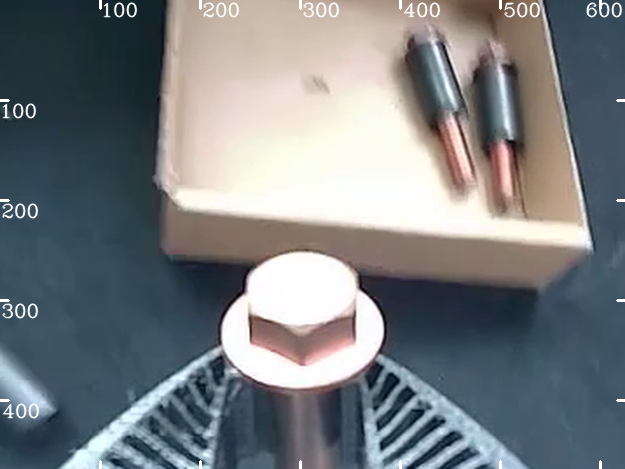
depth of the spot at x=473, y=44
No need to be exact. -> 14 inches.
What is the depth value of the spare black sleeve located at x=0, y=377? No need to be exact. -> 9 inches.
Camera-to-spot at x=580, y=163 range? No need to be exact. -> 14 inches.
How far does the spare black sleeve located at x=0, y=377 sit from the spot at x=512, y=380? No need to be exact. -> 7 inches.
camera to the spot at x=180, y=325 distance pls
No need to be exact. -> 11 inches.
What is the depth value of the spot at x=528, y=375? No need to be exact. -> 12 inches.
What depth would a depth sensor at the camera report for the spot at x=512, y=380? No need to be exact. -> 12 inches.
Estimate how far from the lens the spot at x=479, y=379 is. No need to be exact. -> 11 inches.
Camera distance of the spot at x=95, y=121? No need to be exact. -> 12 inches.
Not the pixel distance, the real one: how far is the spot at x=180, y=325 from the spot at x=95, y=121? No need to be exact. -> 3 inches.
